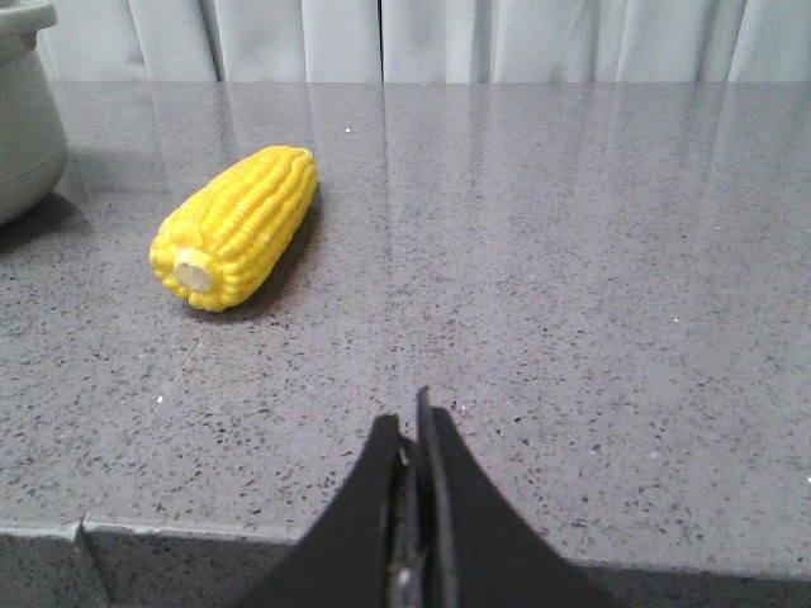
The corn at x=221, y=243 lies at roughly 270 millimeters from the camera.
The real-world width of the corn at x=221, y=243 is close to 49 millimeters.
